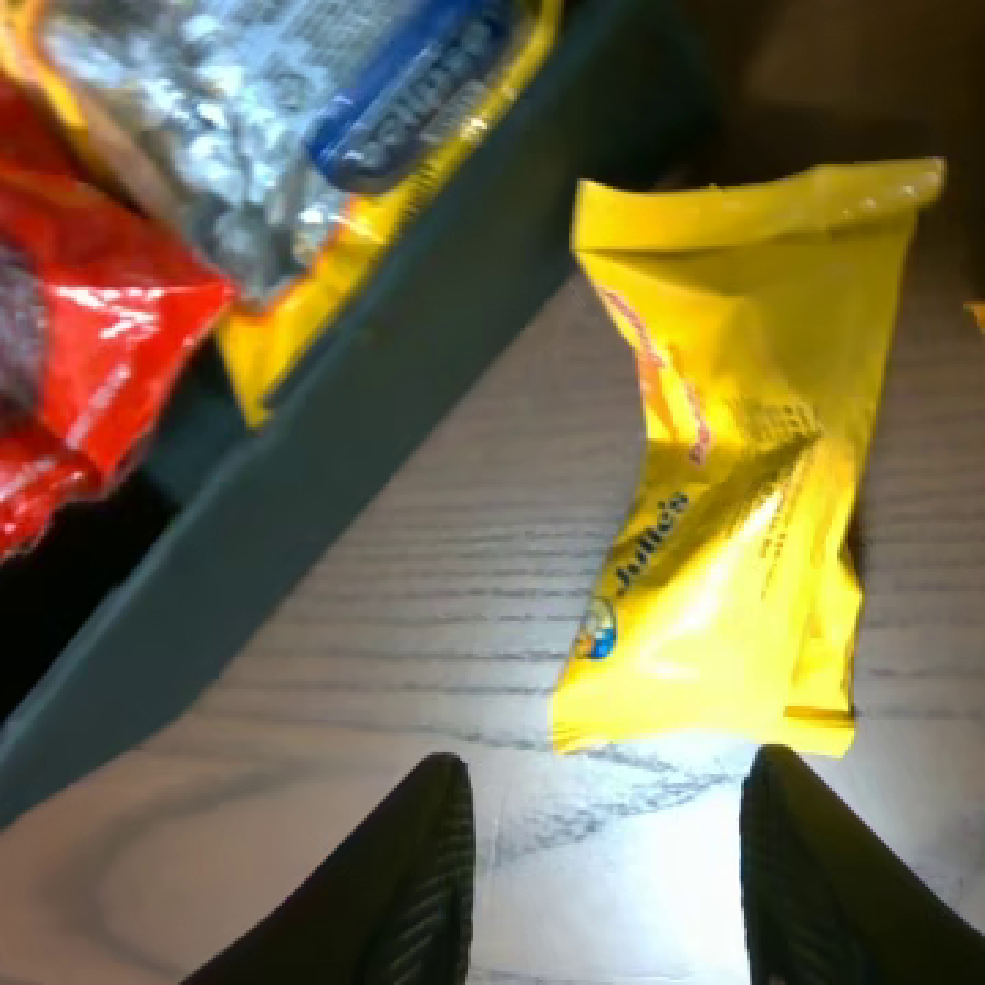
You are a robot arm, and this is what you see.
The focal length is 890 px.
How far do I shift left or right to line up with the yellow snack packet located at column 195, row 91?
left 7.9 centimetres
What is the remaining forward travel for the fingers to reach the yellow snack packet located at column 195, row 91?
11.3 centimetres
